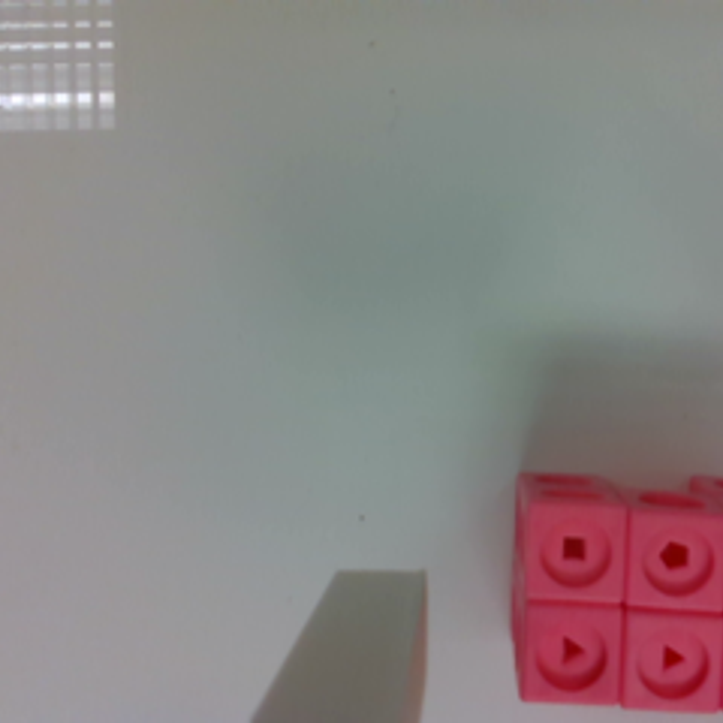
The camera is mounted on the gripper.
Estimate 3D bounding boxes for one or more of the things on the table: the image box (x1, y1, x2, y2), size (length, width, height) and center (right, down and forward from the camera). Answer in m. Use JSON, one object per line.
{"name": "pink plastic cube block", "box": [515, 473, 627, 602], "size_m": [0.020, 0.020, 0.038], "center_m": [0.043, 0.036, 0.194]}

